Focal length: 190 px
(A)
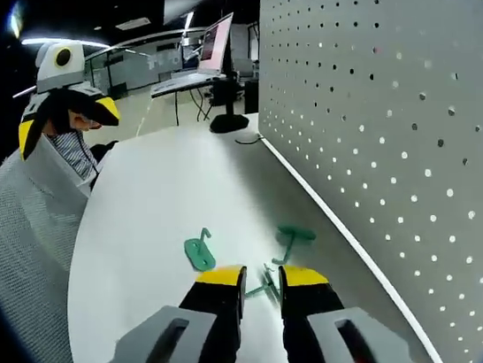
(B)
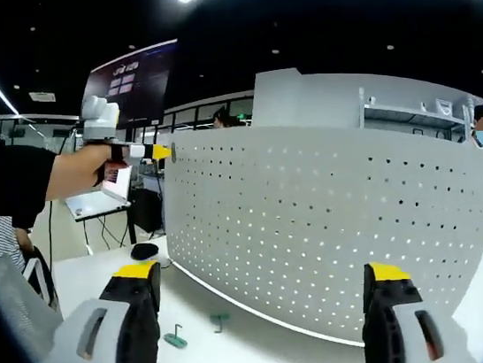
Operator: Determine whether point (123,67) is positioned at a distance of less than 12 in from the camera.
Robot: nope
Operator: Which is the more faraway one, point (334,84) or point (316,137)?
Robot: point (334,84)
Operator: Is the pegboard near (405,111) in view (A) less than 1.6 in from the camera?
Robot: nope
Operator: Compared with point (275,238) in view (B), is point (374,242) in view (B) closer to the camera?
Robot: yep
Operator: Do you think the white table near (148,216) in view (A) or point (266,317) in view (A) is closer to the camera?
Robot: point (266,317) in view (A)
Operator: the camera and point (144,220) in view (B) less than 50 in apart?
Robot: nope
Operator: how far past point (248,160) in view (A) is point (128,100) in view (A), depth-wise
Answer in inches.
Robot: 184.9
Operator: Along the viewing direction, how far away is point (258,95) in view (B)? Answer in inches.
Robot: 115.0
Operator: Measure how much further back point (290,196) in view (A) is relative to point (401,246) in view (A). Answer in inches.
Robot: 5.7
